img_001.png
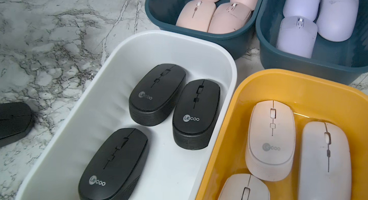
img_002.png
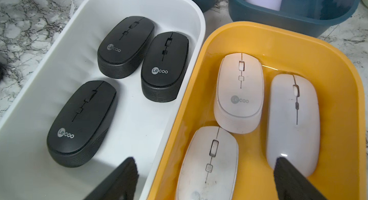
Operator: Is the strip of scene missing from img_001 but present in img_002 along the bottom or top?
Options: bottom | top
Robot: bottom
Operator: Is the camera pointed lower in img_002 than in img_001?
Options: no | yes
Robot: yes
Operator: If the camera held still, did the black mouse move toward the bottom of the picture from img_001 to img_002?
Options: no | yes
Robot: no
